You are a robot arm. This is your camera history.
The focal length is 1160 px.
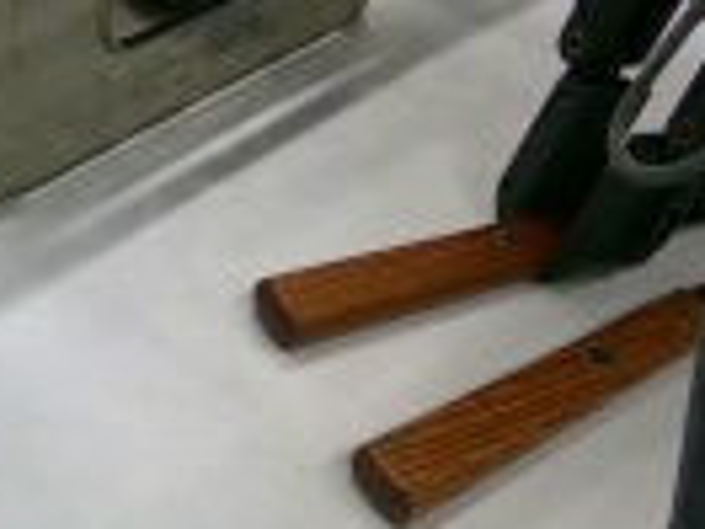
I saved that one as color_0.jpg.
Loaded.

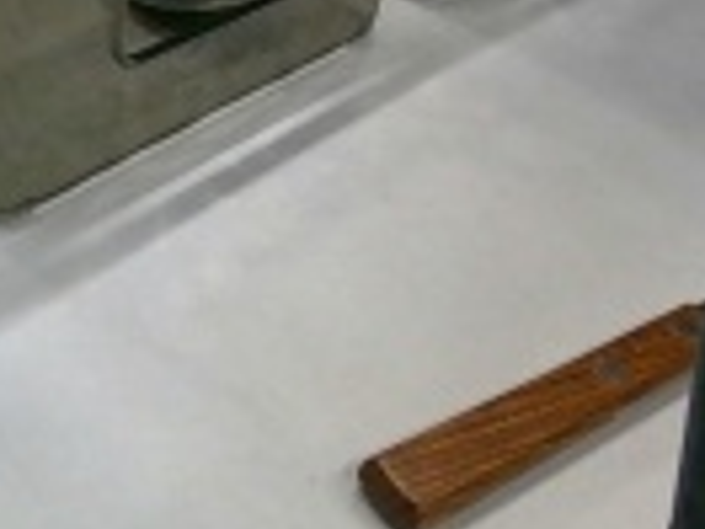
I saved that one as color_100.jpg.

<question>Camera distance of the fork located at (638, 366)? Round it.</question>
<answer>26 cm.</answer>
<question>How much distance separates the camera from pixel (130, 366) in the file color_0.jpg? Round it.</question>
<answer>23 cm.</answer>
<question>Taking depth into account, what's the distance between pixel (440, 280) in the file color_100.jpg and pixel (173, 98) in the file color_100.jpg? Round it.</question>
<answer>8 cm.</answer>
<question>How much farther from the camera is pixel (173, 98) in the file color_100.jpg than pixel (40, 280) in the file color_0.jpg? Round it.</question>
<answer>4 cm.</answer>
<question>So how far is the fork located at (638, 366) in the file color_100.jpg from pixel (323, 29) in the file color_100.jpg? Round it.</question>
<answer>13 cm.</answer>
